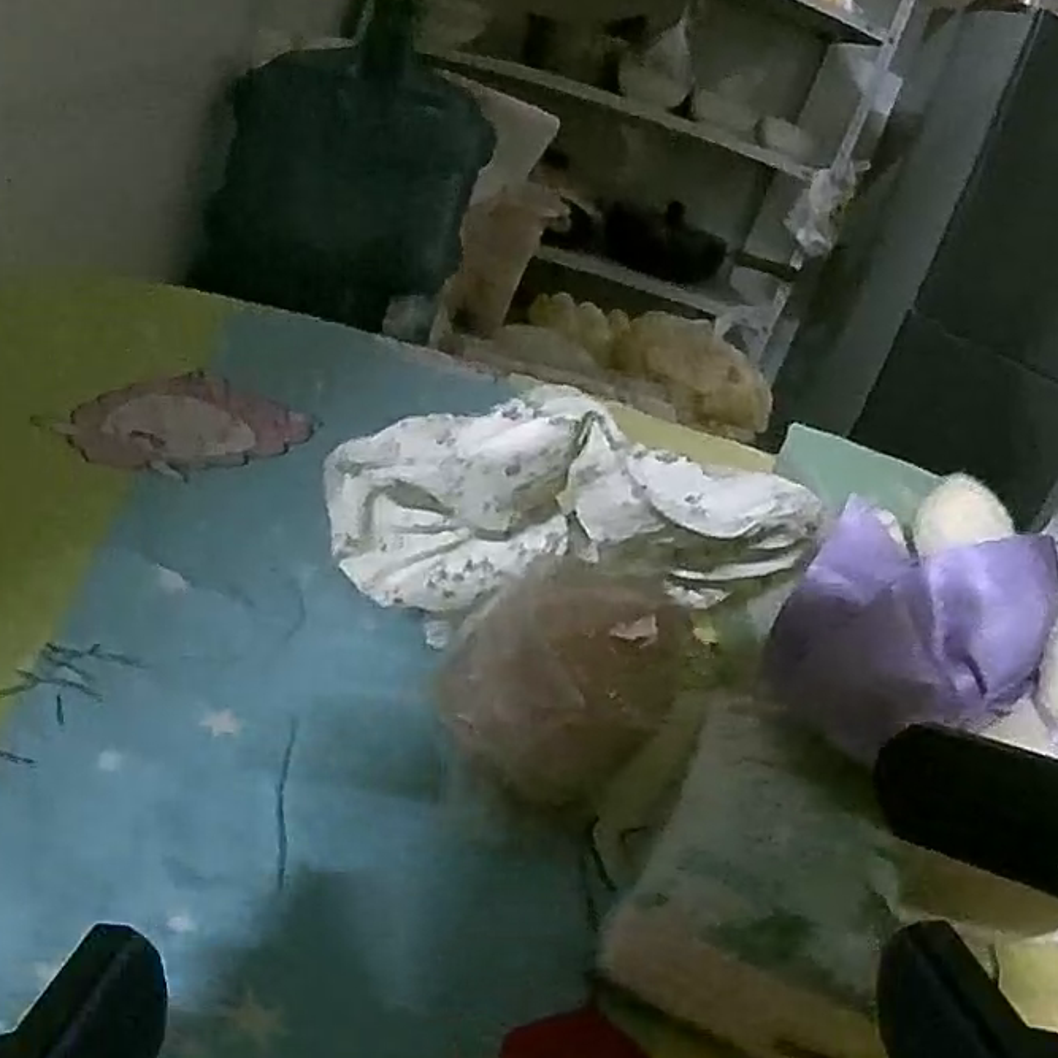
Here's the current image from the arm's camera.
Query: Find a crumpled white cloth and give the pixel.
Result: <540, 508>
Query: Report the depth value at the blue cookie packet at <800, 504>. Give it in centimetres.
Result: I can't see the blue cookie packet here.
